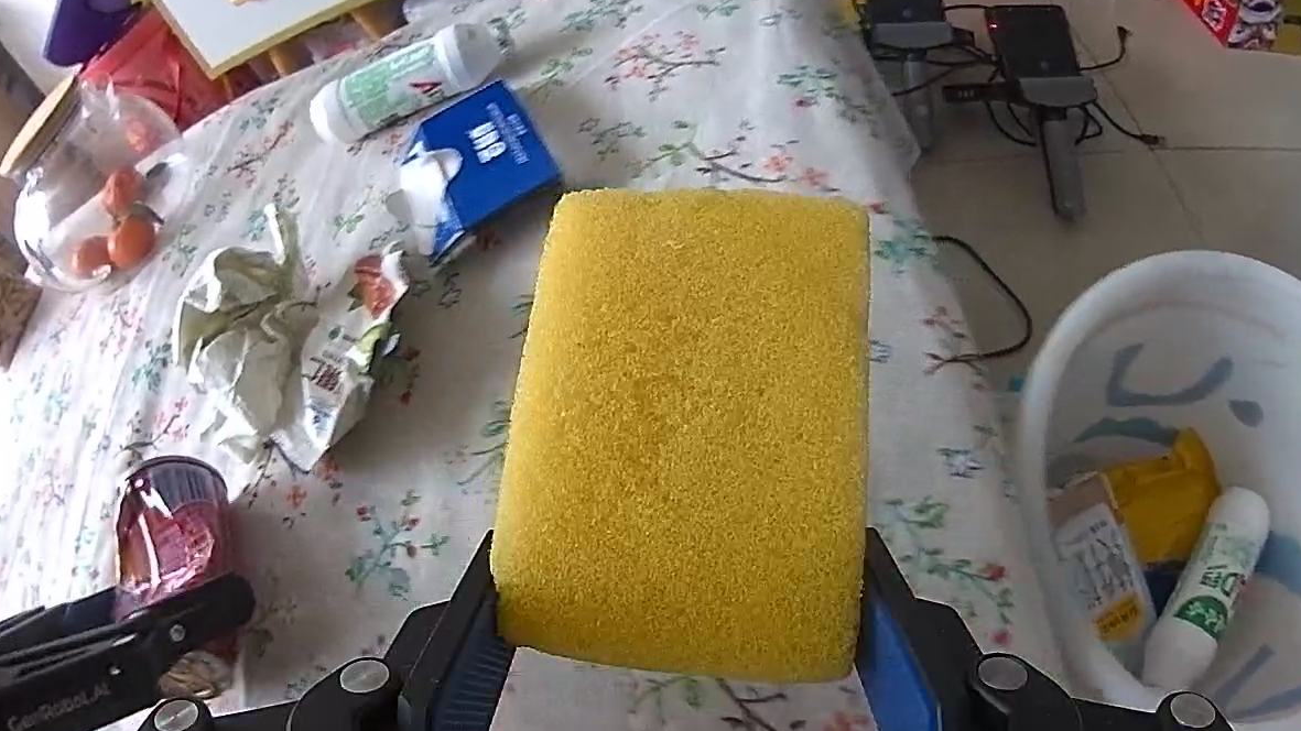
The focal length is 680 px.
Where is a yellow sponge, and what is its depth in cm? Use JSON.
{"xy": [692, 424], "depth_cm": 10.5}
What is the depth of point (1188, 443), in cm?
28.9
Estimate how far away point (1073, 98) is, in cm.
52.9
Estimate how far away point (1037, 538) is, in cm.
18.1
